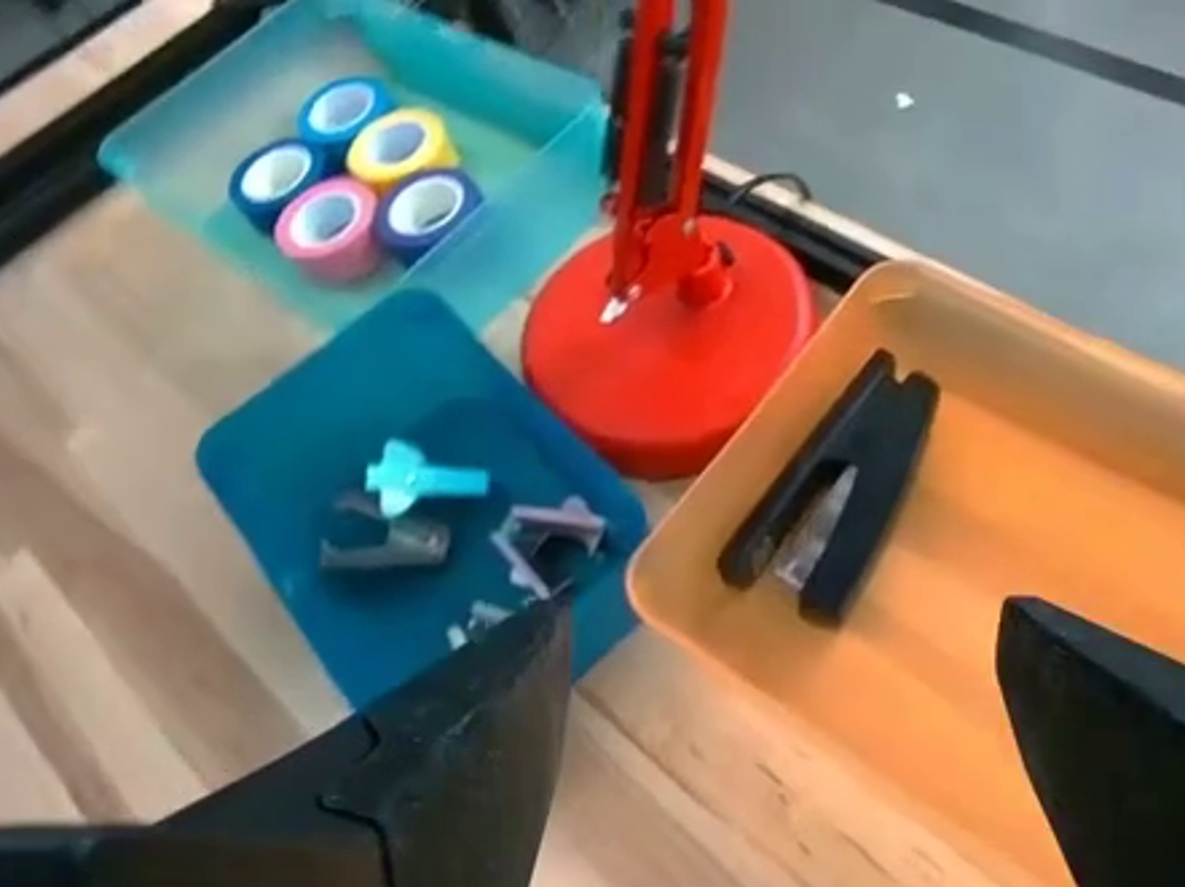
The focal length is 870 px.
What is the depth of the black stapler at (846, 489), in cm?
35.7
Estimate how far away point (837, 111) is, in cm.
172.7
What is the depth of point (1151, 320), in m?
1.369
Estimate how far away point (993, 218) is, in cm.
152.5
